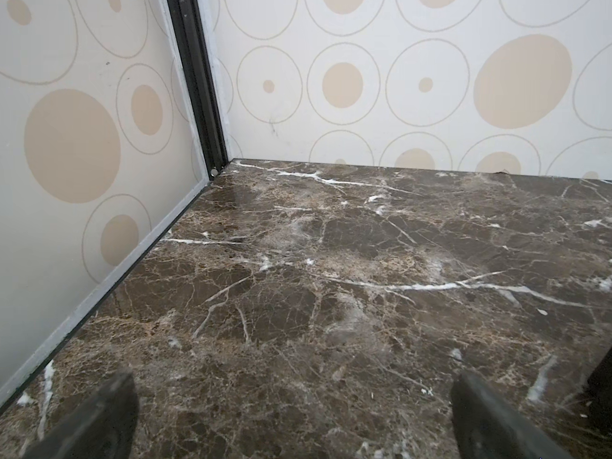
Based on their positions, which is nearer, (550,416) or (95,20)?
(550,416)

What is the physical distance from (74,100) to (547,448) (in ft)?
1.297

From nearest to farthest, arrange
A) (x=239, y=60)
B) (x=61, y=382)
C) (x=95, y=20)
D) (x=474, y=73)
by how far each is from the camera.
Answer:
(x=61, y=382) → (x=95, y=20) → (x=474, y=73) → (x=239, y=60)

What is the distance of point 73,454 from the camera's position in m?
0.069

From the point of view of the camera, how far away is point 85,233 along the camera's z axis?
32.9 centimetres

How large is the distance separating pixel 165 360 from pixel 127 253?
0.204 metres

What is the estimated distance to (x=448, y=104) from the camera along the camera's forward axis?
0.429 m

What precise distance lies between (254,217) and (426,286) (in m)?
0.197

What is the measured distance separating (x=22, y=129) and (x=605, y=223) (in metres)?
0.554

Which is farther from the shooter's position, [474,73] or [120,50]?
[474,73]

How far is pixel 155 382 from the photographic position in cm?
22.2

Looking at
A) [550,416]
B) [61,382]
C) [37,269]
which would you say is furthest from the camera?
[37,269]

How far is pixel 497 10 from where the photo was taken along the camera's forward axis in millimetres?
363

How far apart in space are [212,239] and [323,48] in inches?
11.22

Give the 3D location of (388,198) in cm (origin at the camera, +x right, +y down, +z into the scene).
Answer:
(10.0, -3.6, 38.7)

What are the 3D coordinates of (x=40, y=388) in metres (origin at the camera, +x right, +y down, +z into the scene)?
(-0.186, 0.104, 0.221)

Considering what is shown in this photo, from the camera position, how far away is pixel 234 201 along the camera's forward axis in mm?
400

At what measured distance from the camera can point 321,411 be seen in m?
0.204

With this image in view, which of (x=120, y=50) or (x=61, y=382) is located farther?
(x=120, y=50)

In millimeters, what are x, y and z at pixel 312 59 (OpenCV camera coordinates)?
(9, -225, 434)

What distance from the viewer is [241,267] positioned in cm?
30.7

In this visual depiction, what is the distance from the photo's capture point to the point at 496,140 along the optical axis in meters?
0.440

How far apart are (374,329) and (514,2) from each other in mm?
379
